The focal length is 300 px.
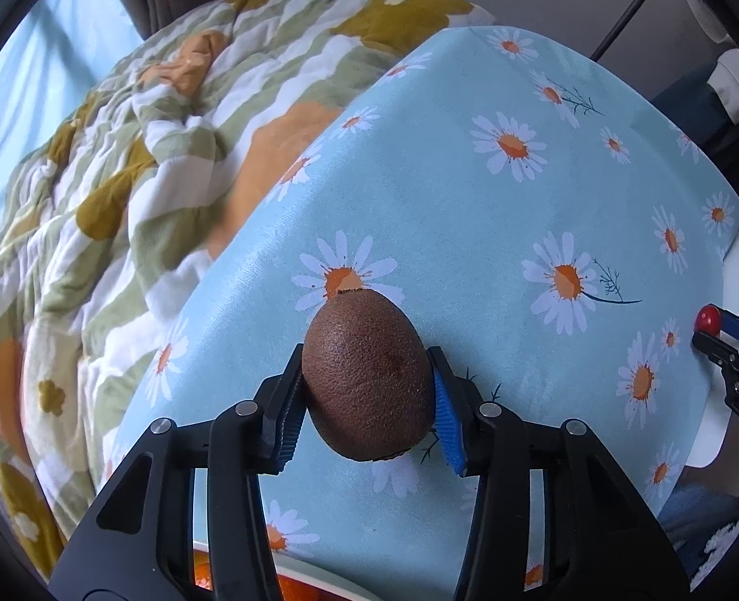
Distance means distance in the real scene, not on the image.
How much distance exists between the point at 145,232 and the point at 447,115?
1.054 ft

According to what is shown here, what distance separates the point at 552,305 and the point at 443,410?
10.5 cm

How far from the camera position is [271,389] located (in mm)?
92

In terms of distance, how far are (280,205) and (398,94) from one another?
0.12 m

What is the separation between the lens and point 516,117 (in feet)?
0.57

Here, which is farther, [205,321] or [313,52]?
[313,52]

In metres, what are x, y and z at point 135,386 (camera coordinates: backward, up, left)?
(-0.270, -0.112, 0.284)

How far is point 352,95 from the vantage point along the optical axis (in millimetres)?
335

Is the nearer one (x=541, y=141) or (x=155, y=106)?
(x=541, y=141)

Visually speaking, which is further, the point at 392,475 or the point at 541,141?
the point at 541,141

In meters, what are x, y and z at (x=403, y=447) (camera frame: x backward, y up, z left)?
(-0.098, -0.053, -0.012)

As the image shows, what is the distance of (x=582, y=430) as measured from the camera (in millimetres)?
63

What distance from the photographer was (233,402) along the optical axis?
0.456 feet

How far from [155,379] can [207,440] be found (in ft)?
0.40

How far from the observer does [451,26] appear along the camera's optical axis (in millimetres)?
304

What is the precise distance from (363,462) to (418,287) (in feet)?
0.31

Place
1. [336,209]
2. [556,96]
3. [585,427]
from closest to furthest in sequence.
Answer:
[585,427], [336,209], [556,96]

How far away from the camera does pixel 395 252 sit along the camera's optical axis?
0.15 metres

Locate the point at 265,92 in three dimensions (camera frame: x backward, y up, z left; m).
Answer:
(-0.391, 0.344, 0.176)

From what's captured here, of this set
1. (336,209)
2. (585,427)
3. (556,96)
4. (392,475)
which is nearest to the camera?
(585,427)

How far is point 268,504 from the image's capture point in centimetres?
12.8

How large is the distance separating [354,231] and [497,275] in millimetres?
81

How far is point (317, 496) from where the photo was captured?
0.428 ft
